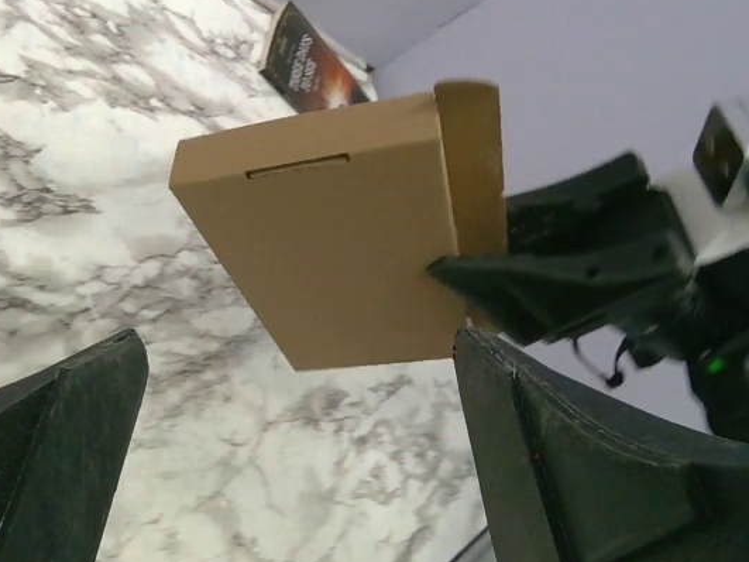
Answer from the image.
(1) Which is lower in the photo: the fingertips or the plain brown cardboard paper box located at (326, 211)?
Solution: The fingertips
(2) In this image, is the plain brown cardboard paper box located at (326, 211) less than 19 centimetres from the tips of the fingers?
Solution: Yep
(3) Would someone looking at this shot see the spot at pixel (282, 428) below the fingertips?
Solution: Yep
